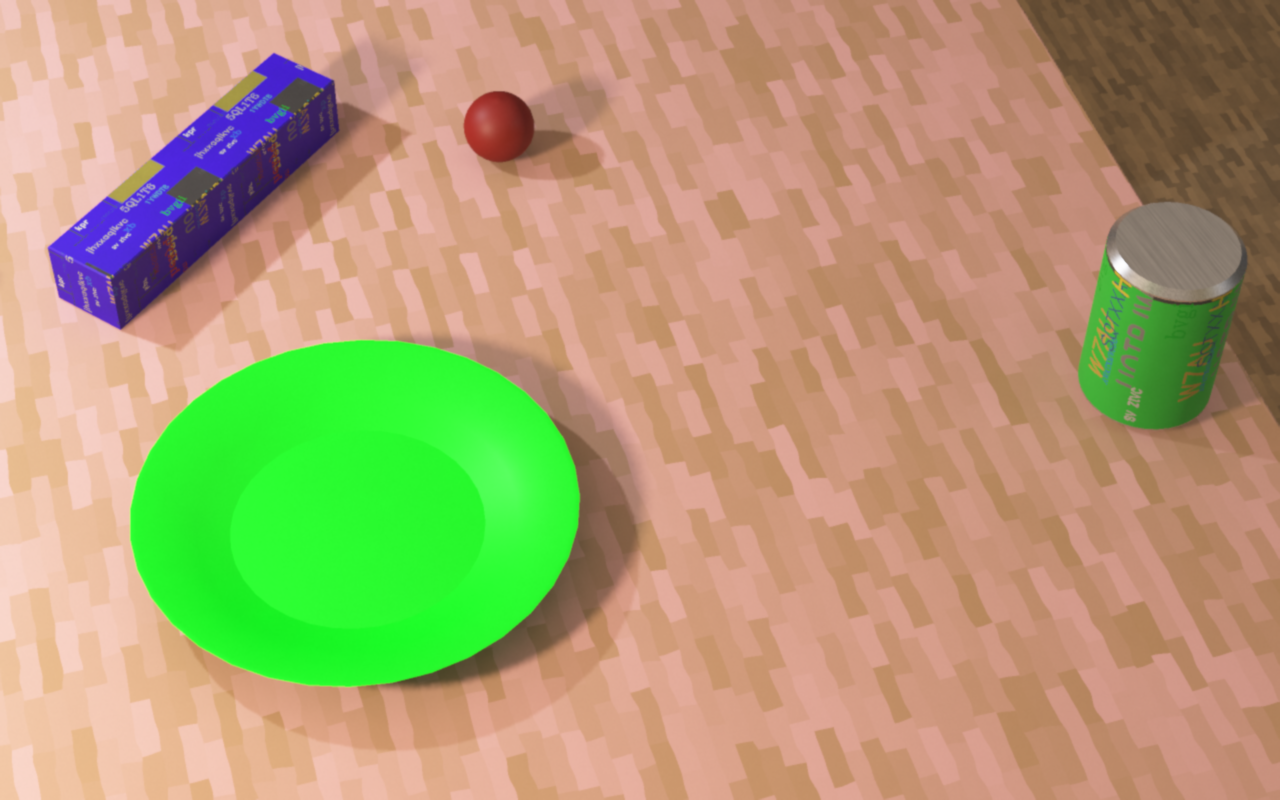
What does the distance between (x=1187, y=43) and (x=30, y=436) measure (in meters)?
1.920

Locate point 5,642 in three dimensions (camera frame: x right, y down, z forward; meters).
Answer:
(-0.322, 0.123, 1.246)

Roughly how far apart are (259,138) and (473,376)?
0.214 metres

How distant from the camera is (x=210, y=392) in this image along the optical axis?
4.365 ft

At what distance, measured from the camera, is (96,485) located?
1316mm

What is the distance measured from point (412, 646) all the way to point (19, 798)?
20.3 cm

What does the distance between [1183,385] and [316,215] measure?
51.3 centimetres

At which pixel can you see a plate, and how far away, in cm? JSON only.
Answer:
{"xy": [354, 513], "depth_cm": 130.1}

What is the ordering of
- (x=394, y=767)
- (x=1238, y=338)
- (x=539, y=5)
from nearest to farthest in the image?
(x=394, y=767)
(x=539, y=5)
(x=1238, y=338)

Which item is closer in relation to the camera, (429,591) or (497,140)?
(429,591)

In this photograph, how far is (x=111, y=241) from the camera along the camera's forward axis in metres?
1.380

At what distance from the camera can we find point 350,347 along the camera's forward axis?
135.5 centimetres

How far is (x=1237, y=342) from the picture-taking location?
8.529 feet

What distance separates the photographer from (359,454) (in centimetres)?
132.8

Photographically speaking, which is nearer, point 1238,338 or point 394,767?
point 394,767

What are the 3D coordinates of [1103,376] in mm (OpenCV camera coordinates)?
(253, -13, 1339)

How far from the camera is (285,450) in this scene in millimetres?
1329

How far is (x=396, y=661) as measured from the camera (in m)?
1.221

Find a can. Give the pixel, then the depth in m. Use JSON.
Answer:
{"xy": [1161, 315], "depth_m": 1.284}
